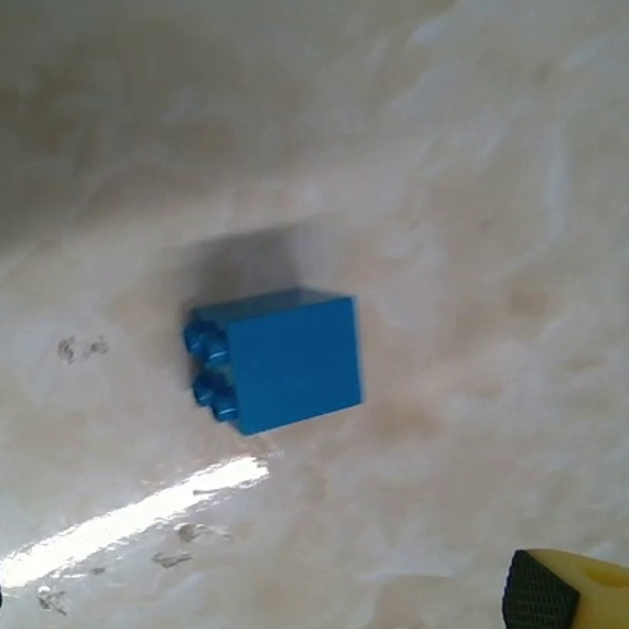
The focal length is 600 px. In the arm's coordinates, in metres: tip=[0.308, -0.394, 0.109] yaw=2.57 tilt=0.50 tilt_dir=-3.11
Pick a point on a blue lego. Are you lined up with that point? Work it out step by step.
Blue lego: pixel (278, 362)
Going straight down, the gripper lands at: (120, 420)
Error right in the image ≈ 0.036 m
Error up in the image ≈ 0.021 m
Image right, in the arm's axes = (cos(yaw), sin(yaw)) = (cos(2.57), sin(2.57)) = (-0.841, 0.541)
Image up, in the arm's axes = (-sin(yaw), cos(yaw)) = (-0.541, -0.841)
Move = error right * image right + error up * image up = 0.036 * (-0.841, 0.541) + 0.021 * (-0.541, -0.841) = (-0.042, 0.002) m
New position = tip + move = (0.308, -0.394) + (-0.042, 0.002) = (0.266, -0.392) m
Length of the move = sqrt((-0.042)^2 + 0.002^2) = 0.042 m
Lined up (within 0.02 m)? 0.042 >= 0.02, so no
